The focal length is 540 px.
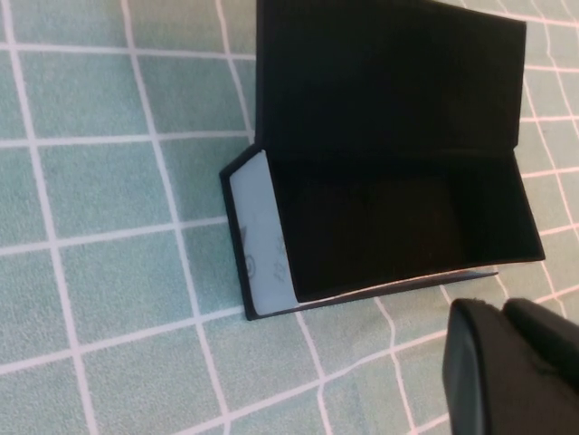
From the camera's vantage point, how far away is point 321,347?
252mm

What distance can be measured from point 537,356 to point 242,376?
6.21 inches

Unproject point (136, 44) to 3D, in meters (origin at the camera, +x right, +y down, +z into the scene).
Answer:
(-0.067, -0.081, 0.248)

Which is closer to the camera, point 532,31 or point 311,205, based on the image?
point 311,205

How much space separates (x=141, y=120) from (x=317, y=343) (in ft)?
0.416

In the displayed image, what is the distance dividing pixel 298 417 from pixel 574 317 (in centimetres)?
21.6

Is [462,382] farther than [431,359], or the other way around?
[431,359]

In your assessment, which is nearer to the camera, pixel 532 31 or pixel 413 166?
pixel 413 166

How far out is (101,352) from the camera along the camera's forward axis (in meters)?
0.203

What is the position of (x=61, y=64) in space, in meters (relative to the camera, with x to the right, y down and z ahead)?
(-0.093, -0.066, 0.227)

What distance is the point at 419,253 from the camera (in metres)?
0.286

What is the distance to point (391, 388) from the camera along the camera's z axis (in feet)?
0.869

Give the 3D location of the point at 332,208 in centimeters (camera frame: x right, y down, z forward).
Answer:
(2.2, -0.8, 26.1)

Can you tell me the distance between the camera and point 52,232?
207mm

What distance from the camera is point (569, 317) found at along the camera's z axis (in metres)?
0.351

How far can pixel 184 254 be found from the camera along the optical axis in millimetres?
231

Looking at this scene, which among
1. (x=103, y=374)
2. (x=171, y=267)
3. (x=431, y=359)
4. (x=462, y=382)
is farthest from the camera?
(x=431, y=359)

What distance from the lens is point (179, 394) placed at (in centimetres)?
21.3

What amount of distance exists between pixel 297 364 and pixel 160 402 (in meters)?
0.063

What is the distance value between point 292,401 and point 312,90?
133 millimetres

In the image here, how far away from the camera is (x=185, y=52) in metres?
0.261

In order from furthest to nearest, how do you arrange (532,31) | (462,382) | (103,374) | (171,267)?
(532,31) > (171,267) > (103,374) > (462,382)

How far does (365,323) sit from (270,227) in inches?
3.19
